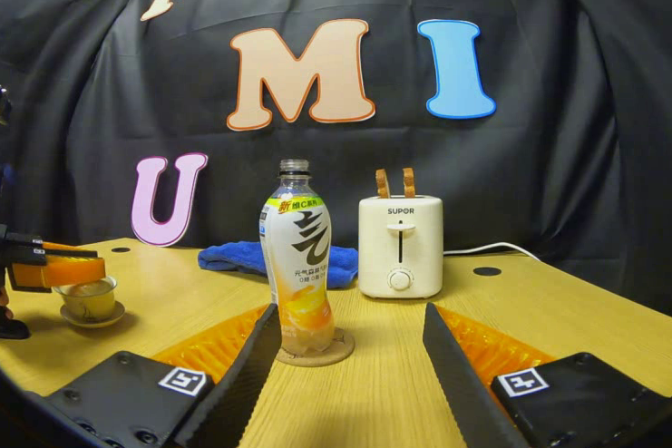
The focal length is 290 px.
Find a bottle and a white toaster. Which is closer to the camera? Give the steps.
Bottle: at (296, 217), depth: about 23.4 cm
White toaster: at (400, 221), depth: about 40.1 cm
Comparison: 23.4 < 40.1
Answer: bottle
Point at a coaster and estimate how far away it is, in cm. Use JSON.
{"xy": [340, 348], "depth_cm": 26.4}
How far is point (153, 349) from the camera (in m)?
0.209
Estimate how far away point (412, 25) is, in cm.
64.8
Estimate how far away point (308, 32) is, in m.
0.695
